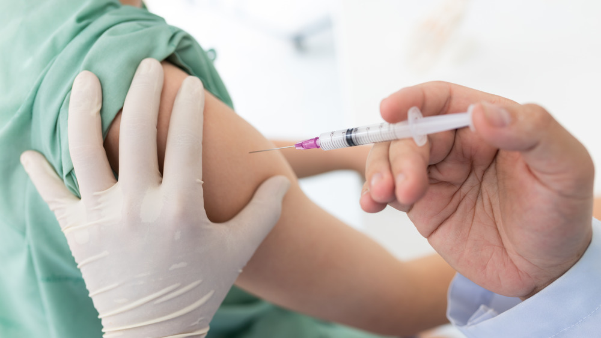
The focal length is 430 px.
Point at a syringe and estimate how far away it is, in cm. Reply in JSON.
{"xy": [385, 132], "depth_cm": 21.4}
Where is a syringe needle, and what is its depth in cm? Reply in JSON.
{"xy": [271, 149], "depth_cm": 29.0}
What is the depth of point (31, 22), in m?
0.278
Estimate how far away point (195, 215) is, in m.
0.249
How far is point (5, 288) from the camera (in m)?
0.320
